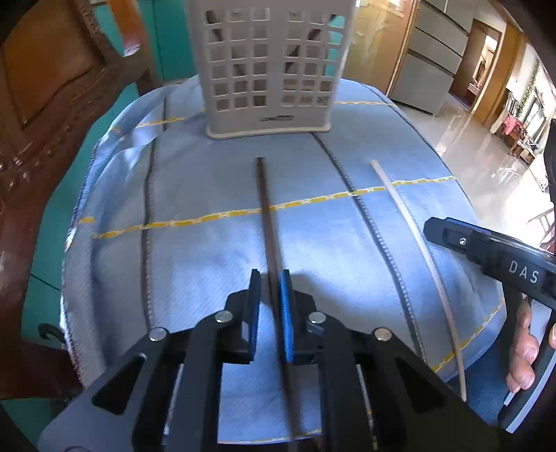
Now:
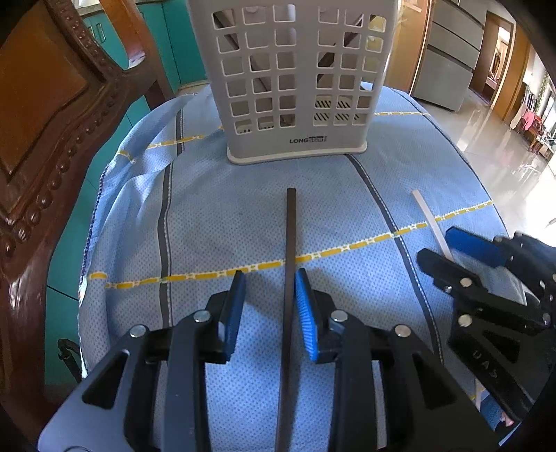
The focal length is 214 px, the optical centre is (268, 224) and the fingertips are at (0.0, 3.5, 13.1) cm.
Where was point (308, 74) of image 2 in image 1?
[277, 62]
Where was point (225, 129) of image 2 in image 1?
[206, 108]
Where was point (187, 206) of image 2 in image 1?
[170, 170]
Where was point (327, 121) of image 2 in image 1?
[293, 102]
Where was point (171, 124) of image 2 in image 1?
[159, 107]
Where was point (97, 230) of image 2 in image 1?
[88, 192]
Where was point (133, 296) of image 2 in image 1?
[116, 242]
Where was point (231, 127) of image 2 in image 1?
[212, 105]
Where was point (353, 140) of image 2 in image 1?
[317, 121]
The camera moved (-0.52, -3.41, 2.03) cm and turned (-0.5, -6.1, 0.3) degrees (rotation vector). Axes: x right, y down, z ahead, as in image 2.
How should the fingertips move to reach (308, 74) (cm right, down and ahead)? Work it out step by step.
Same point in image 1: (277, 62)
Lens distortion: too large to triangulate
Depth by eye: about 11.6 cm
Right of the camera: about 2.7 cm
Down from the camera: about -10.1 cm
Offset = (right, down, depth) - fingertips = (2.7, -10.1, 11.6) - (0.0, 3.5, 13.1) = (2.7, -13.6, -1.5) cm
Would the fingertips close on that exact spot? no
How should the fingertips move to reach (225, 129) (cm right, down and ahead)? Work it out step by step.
Same point in image 1: (206, 108)
Lens distortion: too large to triangulate
Depth by eye: about 15.4 cm
Right of the camera: about -3.4 cm
Down from the camera: about -7.5 cm
Offset = (right, down, depth) - fingertips = (-3.4, -7.5, 15.4) - (0.0, 3.5, 13.1) = (-3.4, -11.0, 2.3) cm
Would the fingertips close on that exact spot? no
